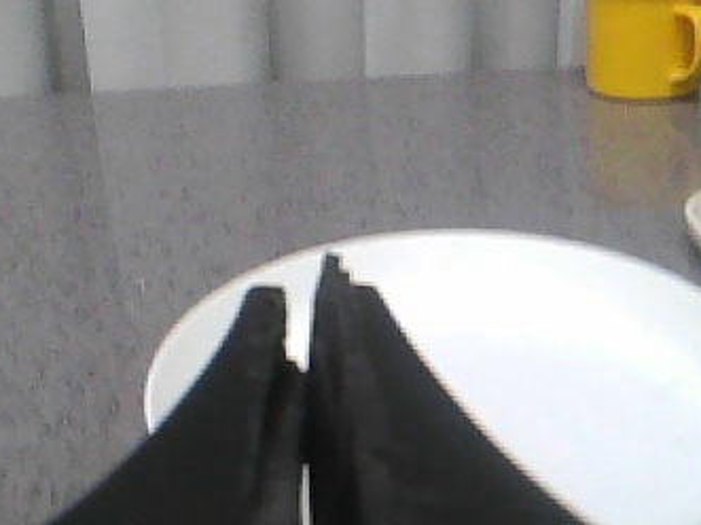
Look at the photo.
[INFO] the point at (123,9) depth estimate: 0.706 metres
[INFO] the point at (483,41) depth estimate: 0.733 metres
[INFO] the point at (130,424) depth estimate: 0.335 metres
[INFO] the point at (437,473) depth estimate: 0.079 metres
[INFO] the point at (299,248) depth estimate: 0.458 metres
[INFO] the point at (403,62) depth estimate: 0.724 metres
